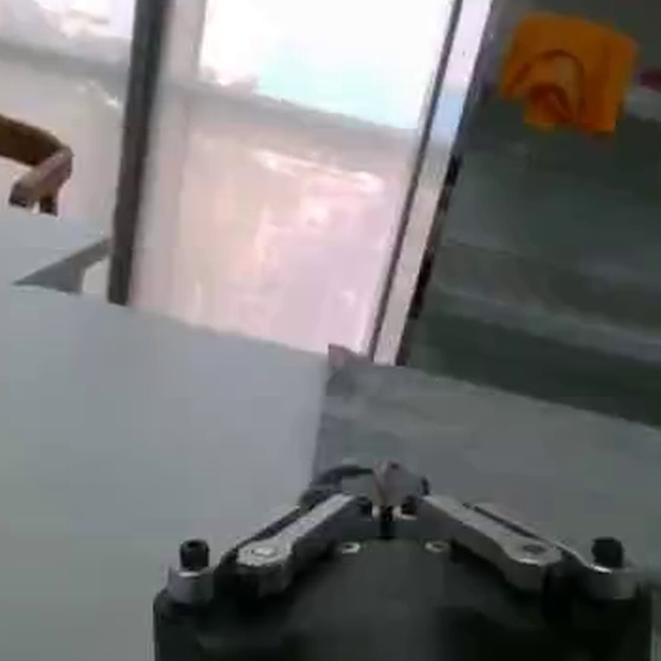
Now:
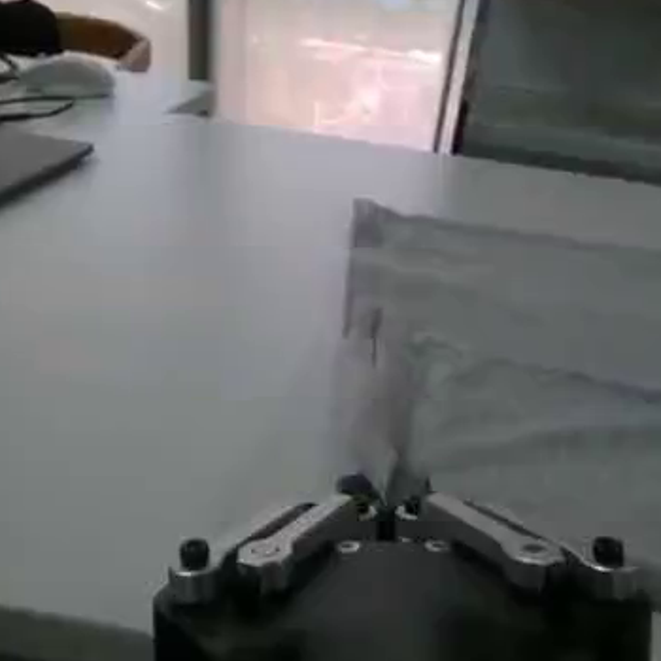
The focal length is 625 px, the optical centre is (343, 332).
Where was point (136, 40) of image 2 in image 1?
[57, 149]
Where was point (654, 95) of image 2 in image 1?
[618, 266]
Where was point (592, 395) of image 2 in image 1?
out of view
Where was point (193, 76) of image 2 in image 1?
[122, 192]
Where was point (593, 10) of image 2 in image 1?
[559, 175]
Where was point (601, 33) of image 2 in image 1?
[566, 198]
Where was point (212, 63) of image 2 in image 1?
[145, 180]
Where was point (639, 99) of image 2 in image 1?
[602, 268]
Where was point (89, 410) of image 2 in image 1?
out of view
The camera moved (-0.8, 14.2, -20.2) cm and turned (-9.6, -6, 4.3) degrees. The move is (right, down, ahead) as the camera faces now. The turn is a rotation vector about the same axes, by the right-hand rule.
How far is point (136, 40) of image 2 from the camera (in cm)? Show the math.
Same point in image 1: (57, 149)
Lens distortion: small
Without the rotation = (57, 149) rotated by (9.6, 6, -4.3) degrees = (101, 60)
Disparity in x = 101 - 136 = -35 px
Pixels from centre = 101 - 343 = -242 px
Depth = (focal length * move right - pixels from centre * move ahead) / disparity = (625 * (-0.8) - (-242) * (-20.2)) / (-35) = (-500 - 4888.4) / (-35) = -5388.4 / (-35) = 154.0 cm
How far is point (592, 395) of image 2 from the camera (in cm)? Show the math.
Same point in image 1: out of view, so can't triangulate
Estimated depth ≈ 28.0 cm
